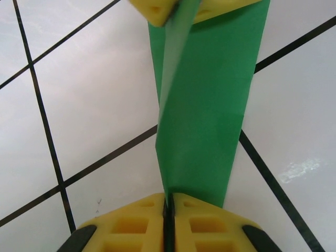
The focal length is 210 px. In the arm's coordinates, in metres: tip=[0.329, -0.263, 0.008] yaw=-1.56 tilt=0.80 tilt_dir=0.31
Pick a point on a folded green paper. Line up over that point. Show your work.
Folded green paper: at (204, 105)
Going straight down, the gripper lands at: (172, 202)
Error right in the image ≈ 0.017 m
Error up in the image ≈ 0.045 m
Image right, in the arm's axes = (cos(yaw), sin(yaw)) = (cos(-1.56), sin(-1.56)) = (0.011, -1.000)
Image up, in the arm's axes = (-sin(yaw), cos(yaw)) = (1.000, 0.011)
Move = error right × image right + error up × image up = 0.017 × (0.011, -1.000) + 0.045 × (1.000, 0.011) = (0.045, -0.017) m
Target = tip + move = (0.329, -0.263) + (0.045, -0.017) = (0.374, -0.280) m
Length of the move = √(0.045² + (-0.017)²) = 0.048 m
Lined up before moving (within 0.02 m)? 0.048 ≥ 0.02, so no
